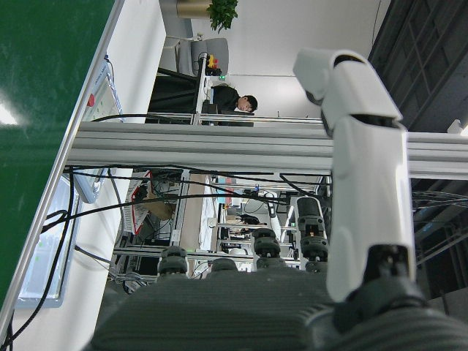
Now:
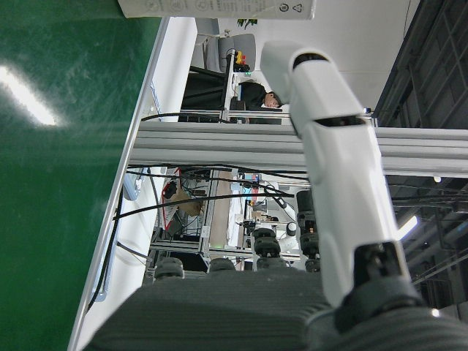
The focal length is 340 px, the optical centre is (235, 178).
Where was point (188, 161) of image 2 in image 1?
[139, 161]
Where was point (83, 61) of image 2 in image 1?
[5, 56]
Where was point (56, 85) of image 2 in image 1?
out of view
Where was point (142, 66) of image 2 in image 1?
[83, 63]
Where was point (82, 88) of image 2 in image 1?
[3, 83]
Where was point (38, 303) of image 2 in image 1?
out of view
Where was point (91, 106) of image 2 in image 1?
[15, 102]
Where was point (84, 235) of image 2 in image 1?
[8, 236]
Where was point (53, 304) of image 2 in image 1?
out of view
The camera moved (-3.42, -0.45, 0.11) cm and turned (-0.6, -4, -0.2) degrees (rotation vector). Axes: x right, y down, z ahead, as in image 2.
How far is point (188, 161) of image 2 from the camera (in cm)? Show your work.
In image 1: (139, 161)
Lens distortion: small
Corrected for the turn = (139, 161) rotated by (0.6, 4, 0.2) degrees = (164, 157)
Parallax in x = 164 - 188 = -24 px
Pixels from centre = 164 - 235 = -71 px
Depth = (focal length × move right - pixels from centre × move ahead) / parallax = (340 × (-3.42) - (-71) × 0.11) / (-24) = (-1162.8 - (-7.81)) / (-24) = -1154.99 / (-24) = 48.1 cm
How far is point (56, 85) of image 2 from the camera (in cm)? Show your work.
In image 1: out of view, so can't triangulate
Estimated depth ≈ 21.3 cm
